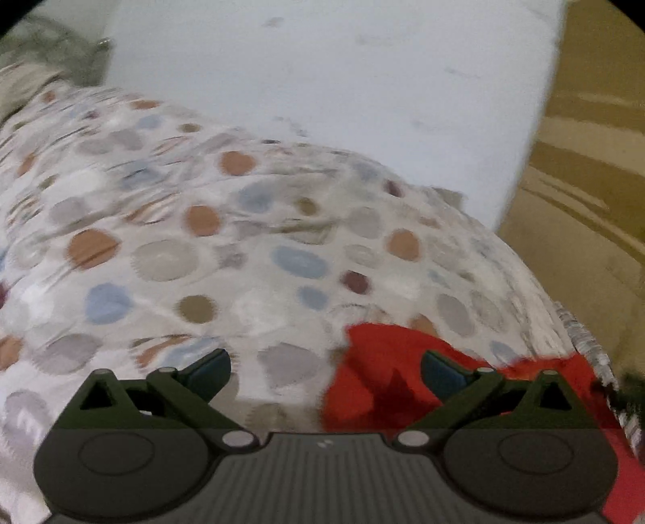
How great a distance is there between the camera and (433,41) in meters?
0.970

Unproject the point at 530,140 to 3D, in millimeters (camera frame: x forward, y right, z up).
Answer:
(1156, 1055, 718)

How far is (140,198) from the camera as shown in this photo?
1.038 ft

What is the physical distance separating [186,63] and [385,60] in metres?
0.924

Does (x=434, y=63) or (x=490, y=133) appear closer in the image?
(x=434, y=63)

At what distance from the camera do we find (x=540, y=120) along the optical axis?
3.503 feet

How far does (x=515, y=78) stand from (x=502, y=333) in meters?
1.410

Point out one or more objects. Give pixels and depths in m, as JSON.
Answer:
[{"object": "white wall", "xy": [343, 80], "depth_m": 1.095}]

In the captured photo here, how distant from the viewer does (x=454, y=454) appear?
5.0 cm

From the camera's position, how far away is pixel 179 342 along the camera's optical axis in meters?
0.215

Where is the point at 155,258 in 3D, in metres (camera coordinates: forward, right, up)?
(0.280, -0.182, 0.023)

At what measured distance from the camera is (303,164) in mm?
483

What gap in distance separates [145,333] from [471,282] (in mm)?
467

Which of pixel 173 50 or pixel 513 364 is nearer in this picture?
pixel 513 364

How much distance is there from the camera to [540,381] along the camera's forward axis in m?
0.077

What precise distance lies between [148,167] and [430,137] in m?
1.218

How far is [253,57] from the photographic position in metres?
1.032

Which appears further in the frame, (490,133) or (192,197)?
(490,133)
